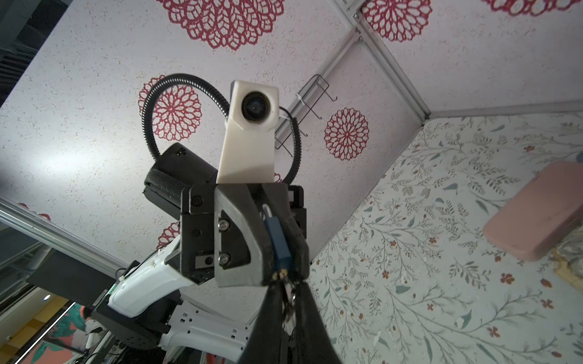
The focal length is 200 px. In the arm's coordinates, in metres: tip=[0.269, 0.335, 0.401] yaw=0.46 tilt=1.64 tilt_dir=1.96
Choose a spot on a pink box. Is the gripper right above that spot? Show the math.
Pink box: pixel (525, 225)
Going straight down, the gripper lands at: (287, 293)
Gap right in the picture ≈ 0.180 m
Gap up in the picture ≈ 0.198 m
Picture right, in the arm's axes = (cos(yaw), sin(yaw)) = (cos(0.46), sin(0.46)) = (0.896, 0.444)
Picture up, in the arm's axes = (-sin(yaw), cos(yaw)) = (-0.444, 0.896)
Move = gap right × picture right + gap up × picture up = 0.180 × (0.896, 0.444) + 0.198 × (-0.444, 0.896) = (0.073, 0.257) m
New position = tip + move = (0.269, 0.335) + (0.073, 0.257) = (0.342, 0.592) m
Distance to move = √(0.073² + 0.257²) = 0.267 m
Lined up (within 0.02 m)? 0.267 ≥ 0.02, so no
